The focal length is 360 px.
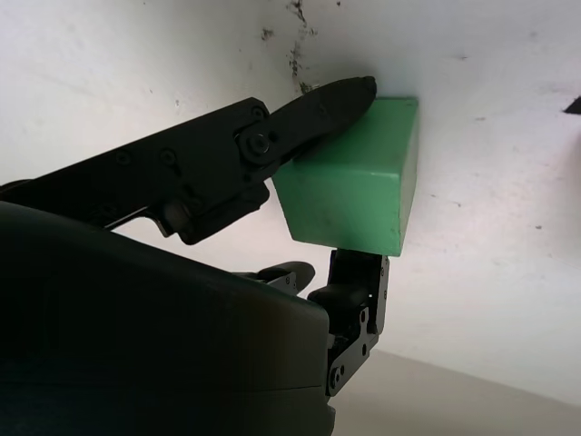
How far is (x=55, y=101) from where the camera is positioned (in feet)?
0.713

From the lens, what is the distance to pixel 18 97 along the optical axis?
0.736 ft

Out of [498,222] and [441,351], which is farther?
[441,351]

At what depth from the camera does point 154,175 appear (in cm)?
7.9

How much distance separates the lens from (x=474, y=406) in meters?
0.629

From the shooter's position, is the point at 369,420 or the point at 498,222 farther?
the point at 369,420

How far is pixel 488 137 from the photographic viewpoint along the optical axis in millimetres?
155

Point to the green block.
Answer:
[349, 187]

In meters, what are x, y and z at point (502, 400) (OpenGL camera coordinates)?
(0.366, -0.324, -0.633)

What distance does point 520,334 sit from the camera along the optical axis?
0.380 m

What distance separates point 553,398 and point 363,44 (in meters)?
0.766

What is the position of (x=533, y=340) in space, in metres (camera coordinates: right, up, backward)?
(0.256, -0.132, -0.385)

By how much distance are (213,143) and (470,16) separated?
0.094 metres

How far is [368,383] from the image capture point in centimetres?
64.0

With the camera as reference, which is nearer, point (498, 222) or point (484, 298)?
point (498, 222)

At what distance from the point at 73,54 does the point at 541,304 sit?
374 mm

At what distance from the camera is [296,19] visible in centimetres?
13.1

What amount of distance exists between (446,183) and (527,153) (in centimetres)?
4.1
